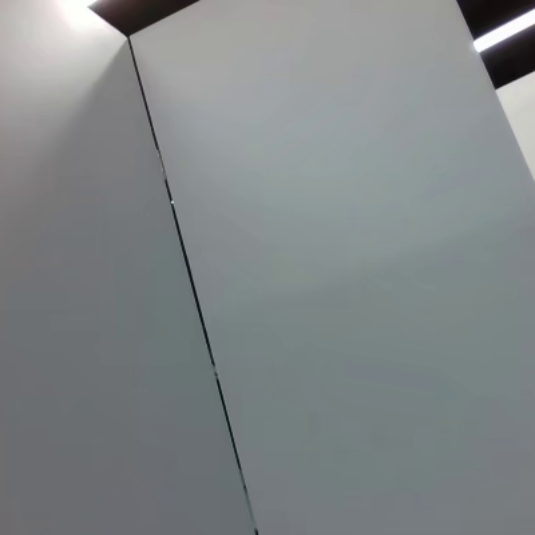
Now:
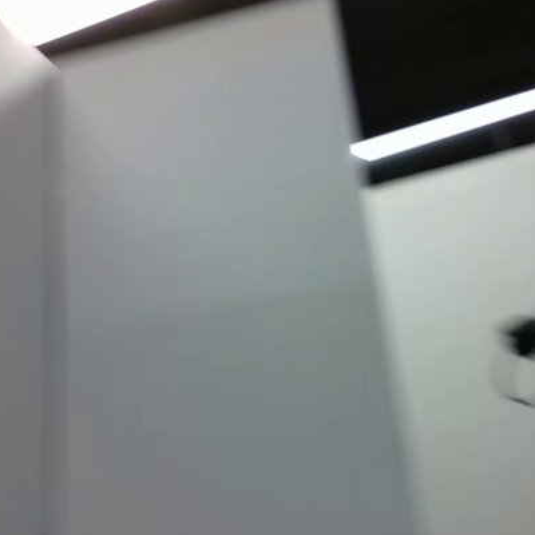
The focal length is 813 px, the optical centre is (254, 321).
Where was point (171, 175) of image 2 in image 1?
[269, 129]
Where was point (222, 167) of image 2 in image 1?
[323, 110]
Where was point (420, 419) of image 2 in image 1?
out of view
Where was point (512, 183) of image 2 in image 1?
out of view
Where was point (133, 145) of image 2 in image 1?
[221, 103]
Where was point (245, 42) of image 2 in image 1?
out of view
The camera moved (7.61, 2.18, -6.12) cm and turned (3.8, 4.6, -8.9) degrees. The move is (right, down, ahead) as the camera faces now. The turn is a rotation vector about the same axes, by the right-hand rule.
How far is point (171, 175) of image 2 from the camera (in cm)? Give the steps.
In image 1: (269, 129)
Lens distortion: small
Corrected for the turn = (269, 129) rotated by (-3.8, -4.6, 8.9) degrees = (229, 184)
Parallax in x = 229 − 171 = 58 px
Pixels from centre = 229 − 254 = -25 px
Depth = (focal length × move right − pixels from centre × move ahead) / parallax = (813 × 7.61 − (-25) × (-6.12)) / 58 = (6186.93 − 153) / 58 = 6033.93 / 58 = 104.0 cm
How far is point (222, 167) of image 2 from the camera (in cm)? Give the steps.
In image 1: (323, 110)
Lens distortion: small
Corrected for the turn = (323, 110) rotated by (-3.8, -4.6, 8.9) degrees = (284, 175)
Parallax in x = 284 − 222 = 62 px
Pixels from centre = 284 − 254 = 30 px
Depth = (focal length × move right − pixels from centre × move ahead) / parallax = (813 × 7.61 − 30 × (-6.12)) / 62 = (6186.93 − (-183.6)) / 62 = 6370.53 / 62 = 102.8 cm
